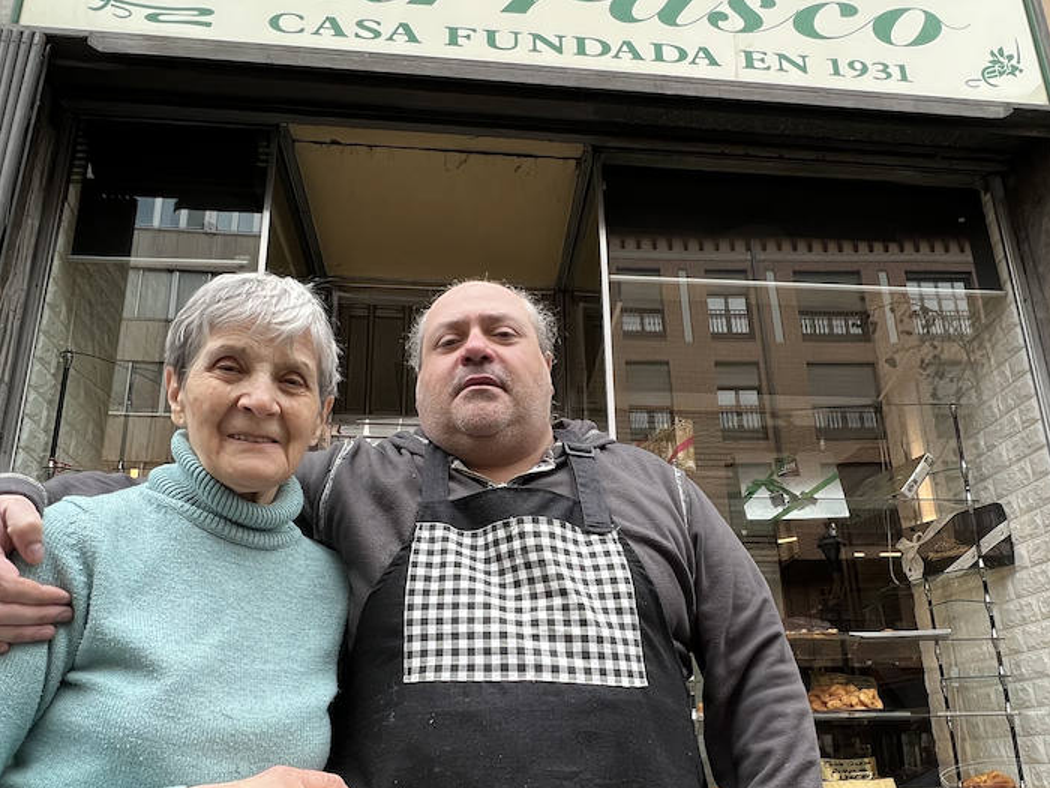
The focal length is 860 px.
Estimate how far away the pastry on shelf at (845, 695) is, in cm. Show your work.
Edges: (808, 693), (879, 693)
Actual size ≈ 28.5 cm
Apparent size = 879 − 808 = 71 px
Depth = focal length × actual size / apparent size = 860 × 28.5 / 71 = 345.2 cm
